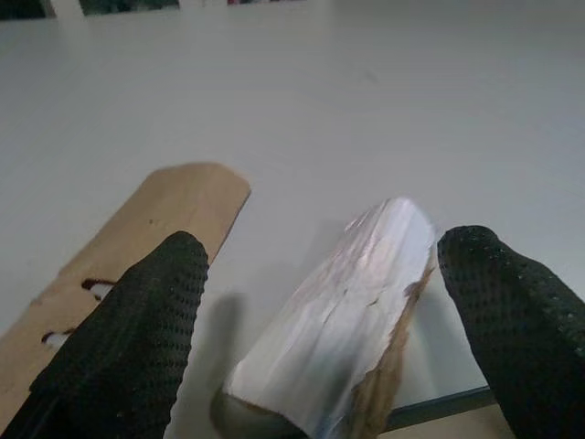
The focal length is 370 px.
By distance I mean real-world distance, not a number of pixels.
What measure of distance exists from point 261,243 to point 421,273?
73 mm

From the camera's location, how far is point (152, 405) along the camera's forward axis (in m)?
0.066

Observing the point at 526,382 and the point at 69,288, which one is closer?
the point at 526,382

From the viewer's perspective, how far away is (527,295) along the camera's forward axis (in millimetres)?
68

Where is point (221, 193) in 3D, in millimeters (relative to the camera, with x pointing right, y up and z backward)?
(-37, 13, -187)

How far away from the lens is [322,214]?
185 millimetres

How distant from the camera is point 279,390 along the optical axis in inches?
4.06

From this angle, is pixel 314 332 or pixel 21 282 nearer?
pixel 314 332

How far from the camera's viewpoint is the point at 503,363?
70 millimetres

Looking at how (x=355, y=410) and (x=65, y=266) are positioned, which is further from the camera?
(x=65, y=266)

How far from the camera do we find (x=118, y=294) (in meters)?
0.070

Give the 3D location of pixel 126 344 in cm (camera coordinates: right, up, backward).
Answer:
(-2.7, -2.0, -6.0)

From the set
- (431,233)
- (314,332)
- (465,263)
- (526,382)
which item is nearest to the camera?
(526,382)

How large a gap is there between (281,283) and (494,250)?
88 mm

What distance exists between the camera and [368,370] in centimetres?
10.3

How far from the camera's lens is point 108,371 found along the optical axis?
57 millimetres

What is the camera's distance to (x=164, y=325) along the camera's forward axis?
0.071 meters

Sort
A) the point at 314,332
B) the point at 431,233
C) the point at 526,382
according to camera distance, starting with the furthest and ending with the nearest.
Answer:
the point at 431,233, the point at 314,332, the point at 526,382

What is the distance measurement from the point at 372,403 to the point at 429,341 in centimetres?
3.5

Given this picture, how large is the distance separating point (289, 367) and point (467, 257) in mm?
58

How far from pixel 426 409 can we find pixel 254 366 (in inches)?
2.03

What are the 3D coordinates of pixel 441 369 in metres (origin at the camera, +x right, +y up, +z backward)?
(0.046, -0.047, -0.115)
